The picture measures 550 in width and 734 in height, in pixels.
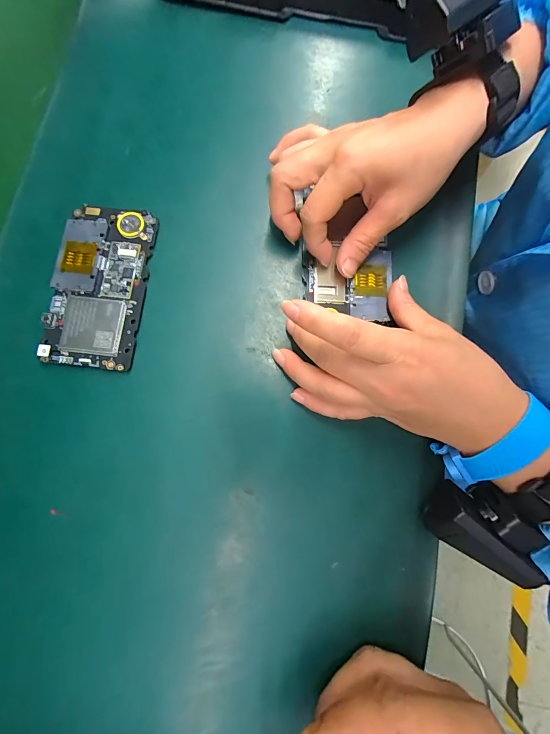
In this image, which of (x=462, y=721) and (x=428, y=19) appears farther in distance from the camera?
(x=428, y=19)

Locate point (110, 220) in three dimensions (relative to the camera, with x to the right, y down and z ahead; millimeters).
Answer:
(-128, -114, 262)

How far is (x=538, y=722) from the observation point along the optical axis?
80.7cm

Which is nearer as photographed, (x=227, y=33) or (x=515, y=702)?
(x=227, y=33)

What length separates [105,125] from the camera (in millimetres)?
276

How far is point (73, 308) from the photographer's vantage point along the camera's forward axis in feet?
0.803

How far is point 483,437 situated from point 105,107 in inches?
14.72

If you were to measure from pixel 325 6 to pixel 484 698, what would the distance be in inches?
45.03

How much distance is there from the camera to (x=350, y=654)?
0.217m

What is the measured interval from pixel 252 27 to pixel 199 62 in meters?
0.061

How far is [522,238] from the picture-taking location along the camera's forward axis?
0.754ft

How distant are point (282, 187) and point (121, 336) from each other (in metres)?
0.153

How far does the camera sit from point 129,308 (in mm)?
248

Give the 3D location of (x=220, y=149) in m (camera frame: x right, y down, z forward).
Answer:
(-0.049, -0.195, 0.303)

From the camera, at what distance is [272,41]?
310 mm

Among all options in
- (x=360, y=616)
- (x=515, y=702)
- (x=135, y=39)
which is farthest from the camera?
(x=515, y=702)

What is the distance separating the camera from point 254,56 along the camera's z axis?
30.9 cm

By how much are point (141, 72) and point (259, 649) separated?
1.539 feet

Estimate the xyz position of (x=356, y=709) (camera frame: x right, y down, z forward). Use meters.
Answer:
(0.041, 0.174, 0.171)

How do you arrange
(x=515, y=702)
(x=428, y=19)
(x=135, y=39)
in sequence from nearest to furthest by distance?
1. (x=428, y=19)
2. (x=135, y=39)
3. (x=515, y=702)

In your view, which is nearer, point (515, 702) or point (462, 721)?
point (462, 721)

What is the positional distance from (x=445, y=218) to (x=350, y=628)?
11.97 inches

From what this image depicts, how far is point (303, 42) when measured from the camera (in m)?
0.310
